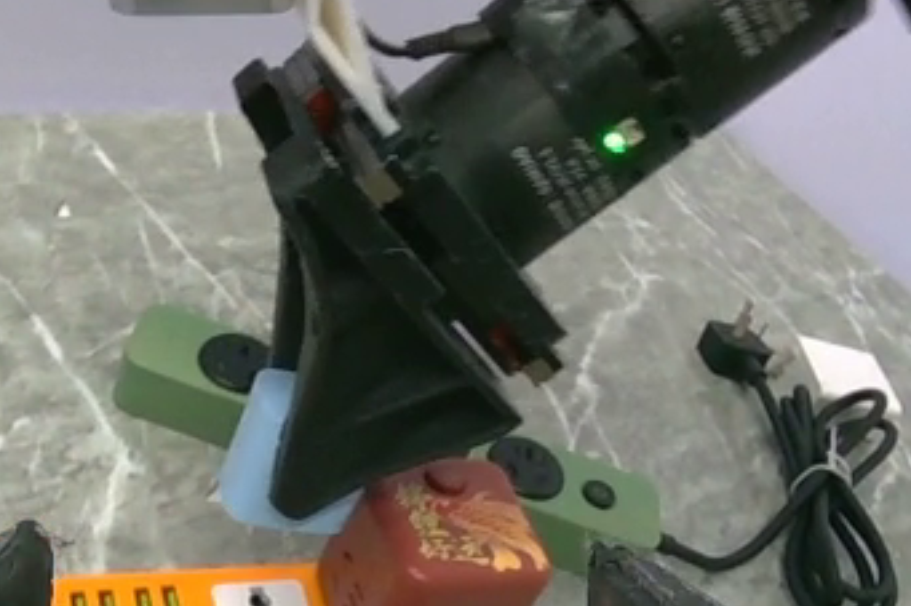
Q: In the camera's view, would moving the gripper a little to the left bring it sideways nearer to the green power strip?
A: no
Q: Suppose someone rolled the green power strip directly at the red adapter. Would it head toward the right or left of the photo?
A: left
